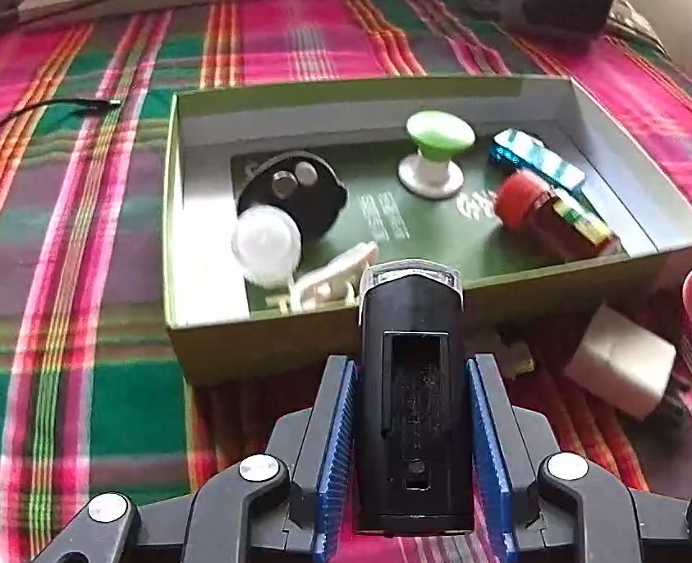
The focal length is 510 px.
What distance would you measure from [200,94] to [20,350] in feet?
0.497

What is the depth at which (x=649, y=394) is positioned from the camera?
0.162m

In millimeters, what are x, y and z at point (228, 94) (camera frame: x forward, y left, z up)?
(245, 63, 95)

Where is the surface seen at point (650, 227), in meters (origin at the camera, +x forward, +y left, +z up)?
(0.240, -0.166, 0.028)

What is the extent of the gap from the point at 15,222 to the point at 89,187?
46 mm

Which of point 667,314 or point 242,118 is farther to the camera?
point 242,118

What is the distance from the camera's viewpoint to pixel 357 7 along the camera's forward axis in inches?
16.62

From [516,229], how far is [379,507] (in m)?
0.160

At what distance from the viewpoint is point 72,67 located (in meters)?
0.324

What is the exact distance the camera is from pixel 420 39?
0.374 m

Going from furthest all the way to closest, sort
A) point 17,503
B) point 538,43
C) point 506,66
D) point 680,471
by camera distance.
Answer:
point 538,43, point 506,66, point 680,471, point 17,503

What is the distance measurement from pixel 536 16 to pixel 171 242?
393 millimetres

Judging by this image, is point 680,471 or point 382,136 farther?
point 382,136

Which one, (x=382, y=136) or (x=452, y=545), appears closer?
(x=452, y=545)

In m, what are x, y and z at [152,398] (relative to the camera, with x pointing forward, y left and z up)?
(0.172, 0.071, -0.043)

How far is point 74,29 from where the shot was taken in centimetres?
37.5

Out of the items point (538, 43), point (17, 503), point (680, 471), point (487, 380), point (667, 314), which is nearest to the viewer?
point (487, 380)

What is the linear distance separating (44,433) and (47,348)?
0.123 feet

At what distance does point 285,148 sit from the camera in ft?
0.872

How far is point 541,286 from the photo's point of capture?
0.178m

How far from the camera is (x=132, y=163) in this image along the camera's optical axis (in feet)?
0.828

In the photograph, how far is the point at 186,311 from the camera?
19.1 centimetres

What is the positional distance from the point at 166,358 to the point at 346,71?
23.9 cm
